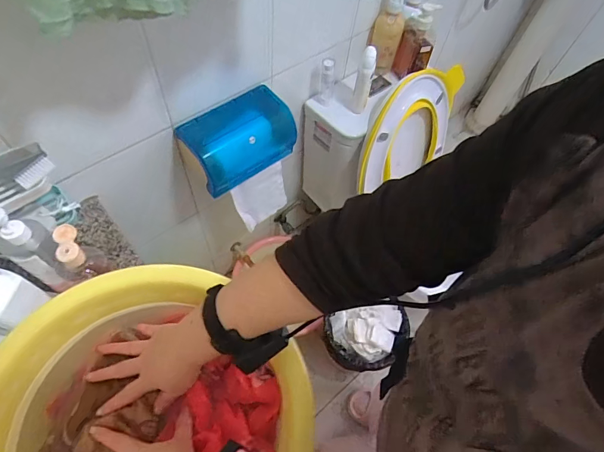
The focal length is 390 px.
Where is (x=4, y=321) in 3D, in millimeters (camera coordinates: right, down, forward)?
(-420, 135, 549)

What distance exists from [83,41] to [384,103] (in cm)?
63.3

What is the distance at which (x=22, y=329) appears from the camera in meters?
0.472

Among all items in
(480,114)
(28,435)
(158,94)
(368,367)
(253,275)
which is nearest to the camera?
(253,275)

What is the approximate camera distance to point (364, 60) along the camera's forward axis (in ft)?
2.844

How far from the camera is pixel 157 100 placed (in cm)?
72.1

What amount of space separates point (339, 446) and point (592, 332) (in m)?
1.179

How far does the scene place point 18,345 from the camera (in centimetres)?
46.7

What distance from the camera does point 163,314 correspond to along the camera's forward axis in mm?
592

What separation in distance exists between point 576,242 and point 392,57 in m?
0.948

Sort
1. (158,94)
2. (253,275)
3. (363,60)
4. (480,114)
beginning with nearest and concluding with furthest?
(253,275)
(158,94)
(363,60)
(480,114)

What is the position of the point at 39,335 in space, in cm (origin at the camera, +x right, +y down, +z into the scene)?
(-32.6, 13.7, 48.3)

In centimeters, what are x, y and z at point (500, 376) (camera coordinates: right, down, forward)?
(11.0, 8.4, 21.7)

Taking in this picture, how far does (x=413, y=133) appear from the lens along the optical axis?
3.574 feet

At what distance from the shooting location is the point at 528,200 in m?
0.238

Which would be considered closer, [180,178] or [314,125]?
[180,178]

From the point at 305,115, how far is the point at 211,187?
15.17 inches

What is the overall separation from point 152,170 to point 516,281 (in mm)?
802

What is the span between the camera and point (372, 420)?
4.186 ft

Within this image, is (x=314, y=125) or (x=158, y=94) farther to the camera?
(x=314, y=125)

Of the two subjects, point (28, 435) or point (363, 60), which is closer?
point (28, 435)

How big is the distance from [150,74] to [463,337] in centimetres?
64.3

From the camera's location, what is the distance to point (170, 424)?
0.494 m
